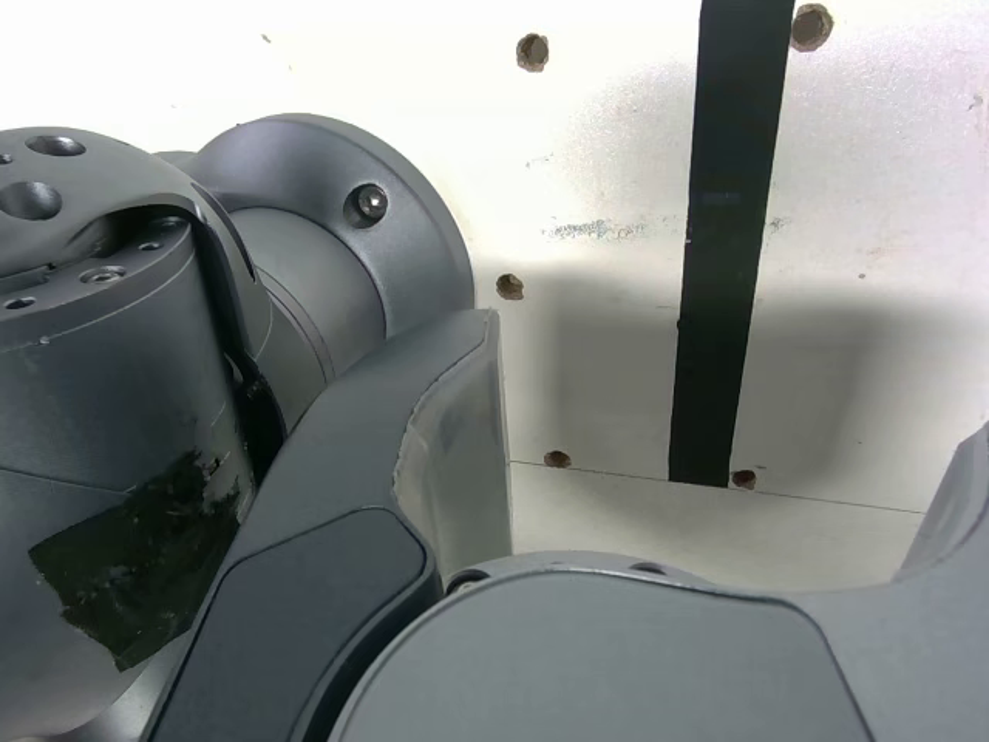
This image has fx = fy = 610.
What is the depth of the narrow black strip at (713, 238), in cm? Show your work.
Actual size: about 2.0 cm
Edge pixels: (686, 235), (760, 244)
Size in the image = sqrt((760 - 686)^2 + (244 - 235)^2) = 75 px
Depth = focal length * actual size / size in the image = 610 * 2.0 / 75 = 16.3 cm
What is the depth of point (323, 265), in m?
0.164
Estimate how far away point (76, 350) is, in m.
0.088
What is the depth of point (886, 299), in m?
0.162
